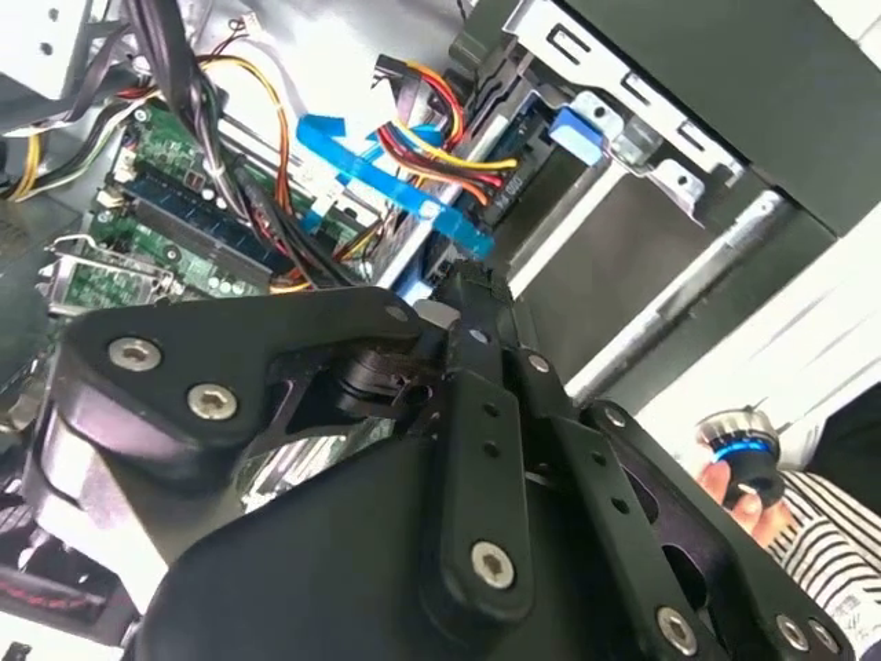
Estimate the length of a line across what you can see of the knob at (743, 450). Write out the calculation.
Real span ≈ 7.7 cm
Opposite edges: (728, 409), (765, 507)
Span in the image = √((765 - 728)² + (507 - 409)²) = 105 px
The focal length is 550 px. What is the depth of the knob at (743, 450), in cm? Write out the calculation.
Distance from the camera = focal length · real span / span in the image = 550 · 7.7 / 105 = 40.3 cm
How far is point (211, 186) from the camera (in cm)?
31.8
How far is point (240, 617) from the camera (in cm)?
5.3
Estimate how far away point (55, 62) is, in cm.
15.6
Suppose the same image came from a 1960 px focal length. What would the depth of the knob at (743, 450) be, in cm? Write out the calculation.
Distance from the camera = focal length · real span / span in the image = 1960 · 7.7 / 105 = 143.7 cm
